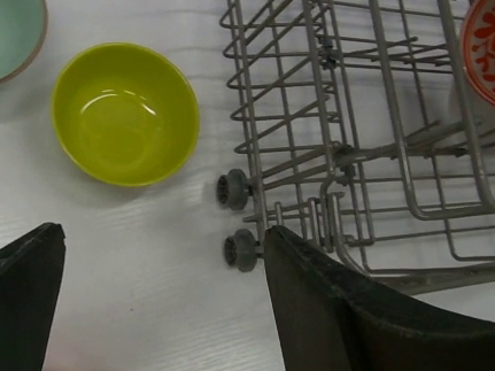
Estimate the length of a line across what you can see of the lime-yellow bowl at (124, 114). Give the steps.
Actual size ≈ 11.3 cm
Edge pixels: (51, 115), (199, 115)
Size in the image = 199 - 51 = 148 px
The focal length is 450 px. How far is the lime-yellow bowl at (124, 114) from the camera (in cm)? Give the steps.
Depth = focal length × actual size / size in the image = 450 × 11.3 / 148 = 34.4 cm
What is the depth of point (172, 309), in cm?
36.4
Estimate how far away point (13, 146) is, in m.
0.35
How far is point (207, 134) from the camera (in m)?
0.41
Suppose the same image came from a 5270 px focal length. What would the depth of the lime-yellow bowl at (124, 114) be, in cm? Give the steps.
Depth = focal length × actual size / size in the image = 5270 × 11.3 / 148 = 402.4 cm
